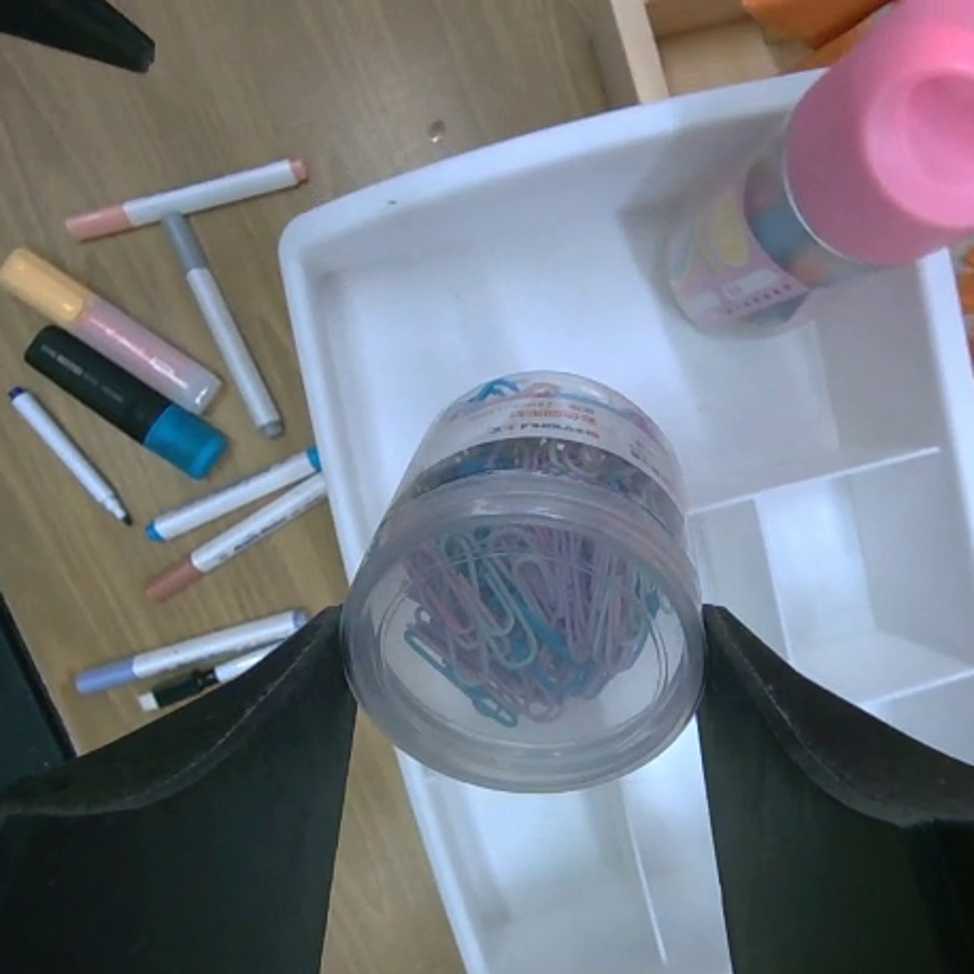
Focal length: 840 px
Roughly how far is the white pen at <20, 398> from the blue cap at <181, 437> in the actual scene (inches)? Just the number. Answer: 3.3
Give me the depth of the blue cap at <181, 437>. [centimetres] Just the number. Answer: 42.6
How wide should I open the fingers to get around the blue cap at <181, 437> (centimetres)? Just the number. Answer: 3.5
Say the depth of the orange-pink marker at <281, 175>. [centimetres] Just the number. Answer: 43.0
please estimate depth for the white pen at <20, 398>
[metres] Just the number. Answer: 0.421
